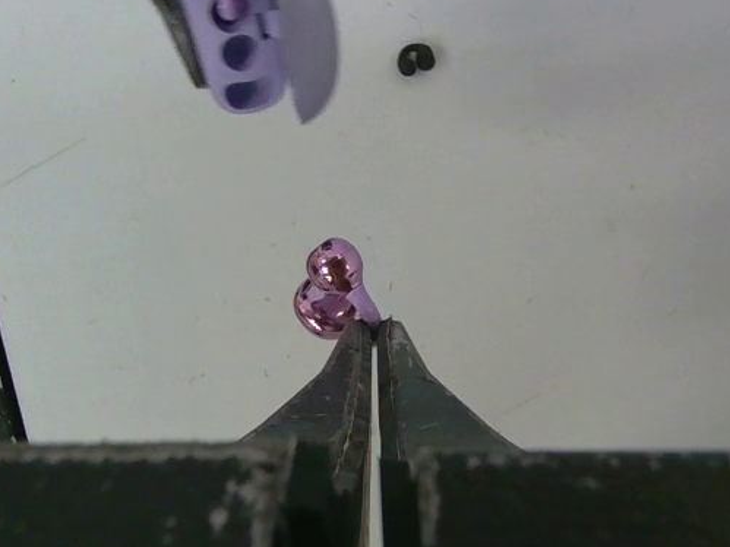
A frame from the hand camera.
Operator: Which of these two is further from the camera: the glossy purple earbud near [331, 290], the case near [237, 16]?
Robot: That's the case.
Operator: Distance of the spot at [209, 398] from the lens? Answer in inches.
Robot: The spot at [209, 398] sits about 16.0 inches away.
Operator: What depth does the camera see the spot at [493, 32] at? Answer in inches.
Robot: 18.2 inches.
Operator: For the spot at [408, 262] and the spot at [164, 15], which is farther from the camera?
Robot: My answer is the spot at [408, 262].
Operator: Please report the distance between the lens and the spot at [234, 185]. Answer in inches.
Robot: The camera is 16.3 inches from the spot at [234, 185].
Operator: Is the spot at [637, 18] at less than 11 inches from the camera?
Robot: no
